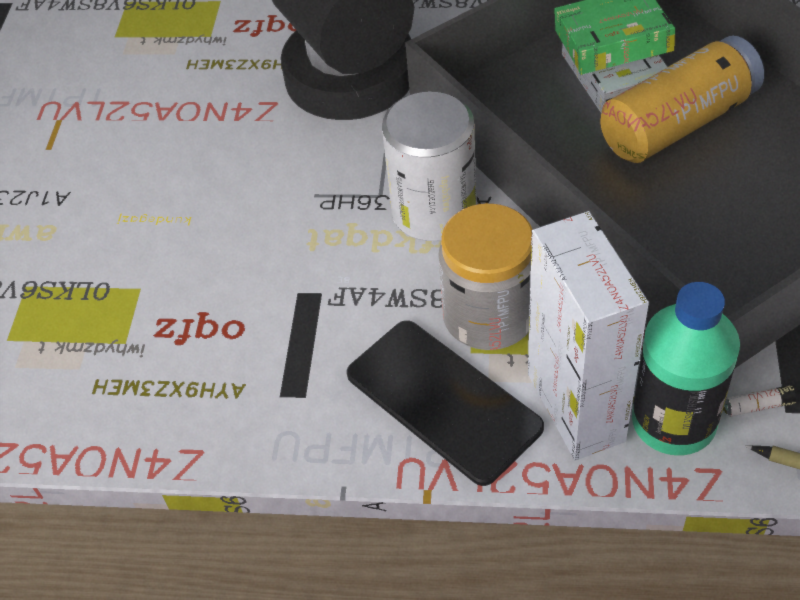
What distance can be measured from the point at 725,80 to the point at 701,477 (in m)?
0.368

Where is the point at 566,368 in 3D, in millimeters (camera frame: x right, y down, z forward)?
(114, 47, 786)

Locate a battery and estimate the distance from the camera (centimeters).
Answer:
[760,400], 84.8 centimeters

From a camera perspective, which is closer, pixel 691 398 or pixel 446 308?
pixel 691 398

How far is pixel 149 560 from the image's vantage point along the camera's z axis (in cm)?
165.8

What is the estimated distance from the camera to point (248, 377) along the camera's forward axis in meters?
0.911

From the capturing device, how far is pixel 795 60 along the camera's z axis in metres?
1.050

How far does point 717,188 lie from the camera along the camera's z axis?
3.257 ft

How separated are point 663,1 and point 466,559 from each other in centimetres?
83.5

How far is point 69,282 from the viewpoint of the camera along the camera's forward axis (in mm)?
984

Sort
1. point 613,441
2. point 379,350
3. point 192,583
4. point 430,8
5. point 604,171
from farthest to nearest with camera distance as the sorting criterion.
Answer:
point 192,583, point 430,8, point 604,171, point 379,350, point 613,441

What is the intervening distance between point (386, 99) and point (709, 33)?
32.5 centimetres

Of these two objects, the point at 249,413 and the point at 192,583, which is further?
the point at 192,583

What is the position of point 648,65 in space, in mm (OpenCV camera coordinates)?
(228, -215, 1053)

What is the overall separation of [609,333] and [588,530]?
0.971 m

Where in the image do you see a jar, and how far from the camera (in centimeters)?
(486, 276), 83.5 centimeters

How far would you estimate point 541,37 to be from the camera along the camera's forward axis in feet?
3.701

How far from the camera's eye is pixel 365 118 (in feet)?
3.550

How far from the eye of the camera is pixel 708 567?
1.590m
